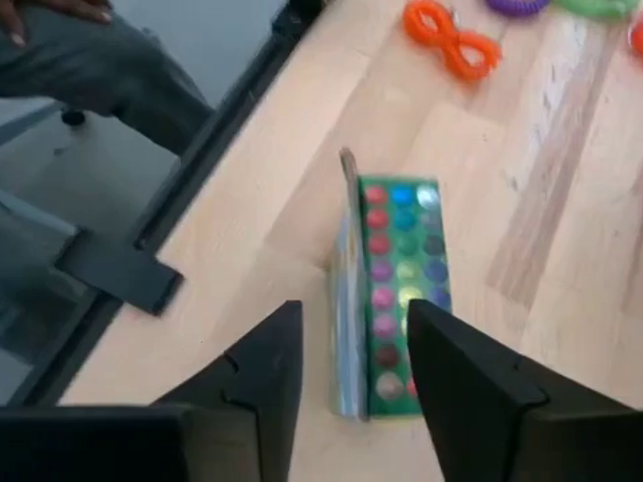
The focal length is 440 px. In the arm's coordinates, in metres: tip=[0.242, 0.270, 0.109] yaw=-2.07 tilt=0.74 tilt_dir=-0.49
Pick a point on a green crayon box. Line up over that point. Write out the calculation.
Green crayon box: pixel (397, 308)
Going straight down, the gripper lands at: (349, 328)
Error right in the image ≈ 0.014 m
Error up in the image ≈ 0.005 m
Image right, in the arm's axes = (cos(yaw), sin(yaw)) = (cos(-2.07), sin(-2.07)) = (-0.479, -0.878)
Image up, in the arm's axes = (-sin(yaw), cos(yaw)) = (0.878, -0.479)
Move = error right · image right + error up · image up = 0.014 · (-0.479, -0.878) + 0.005 · (0.878, -0.479) = (-0.002, -0.015) m
New position = tip + move = (0.242, 0.270) + (-0.002, -0.015) = (0.240, 0.255) m
Distance to move = √((-0.002)² + (-0.015)²) = 0.015 m
Lined up already (within 0.02 m)? 0.015 < 0.02, so yes
